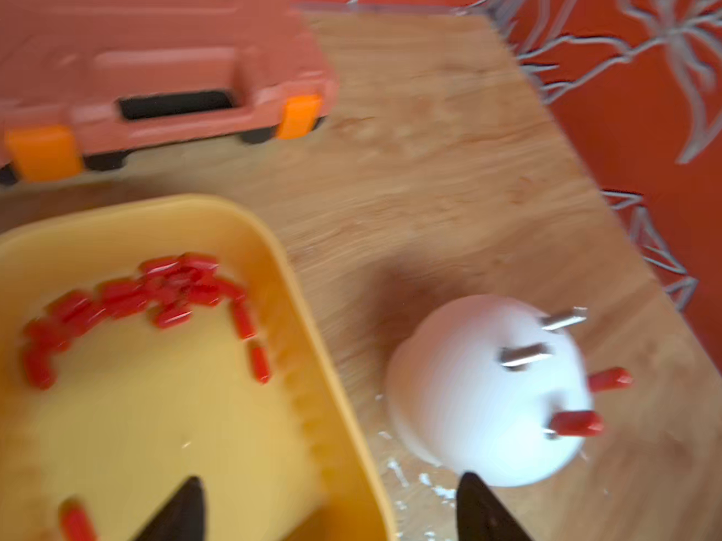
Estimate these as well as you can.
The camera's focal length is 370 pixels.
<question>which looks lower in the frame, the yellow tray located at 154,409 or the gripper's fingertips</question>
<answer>the gripper's fingertips</answer>
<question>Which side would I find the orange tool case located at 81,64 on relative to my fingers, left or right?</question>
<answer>left</answer>
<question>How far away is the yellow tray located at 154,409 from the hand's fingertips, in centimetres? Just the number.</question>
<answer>17.7</answer>
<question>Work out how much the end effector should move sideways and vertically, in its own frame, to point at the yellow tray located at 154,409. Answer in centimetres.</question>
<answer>left 10.9 / down 8.4</answer>
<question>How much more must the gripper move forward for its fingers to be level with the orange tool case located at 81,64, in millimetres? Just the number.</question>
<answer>208</answer>
